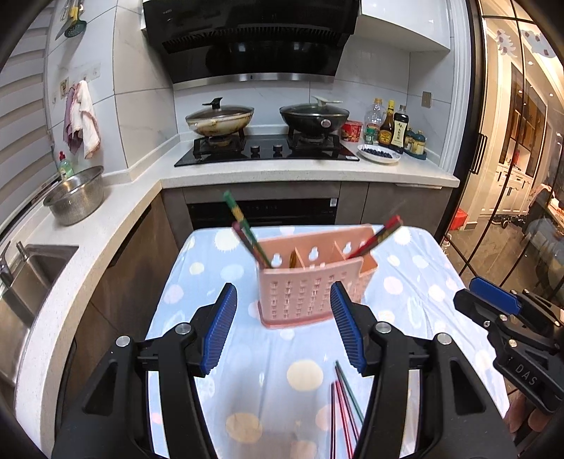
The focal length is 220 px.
Does the gap between the lens and the pink perforated utensil caddy at (310, 292) exceed 30in?
[1] No [2] Yes
1
Compute the depth of the blue dotted cloth at (246, 370) in camera coordinates.
[1] 10.6in [2] 5.3in
1
What's the range from the camera to the point at (372, 320)?
[1] 3.3in [2] 0.5in [3] 1.8in [4] 1.0in
1
Given the kitchen counter at (310, 173) and the point at (425, 102), return the one closer to the camera.
[1] the kitchen counter at (310, 173) [2] the point at (425, 102)
1
Now find how far the kitchen counter at (310, 173) is from the point at (372, 320).
[1] 10.4in [2] 27.3in [3] 16.8in [4] 6.4in
2
From where the camera sits, does the point at (264, 365) lie nearer than the point at (351, 186)?
[1] No [2] Yes
2
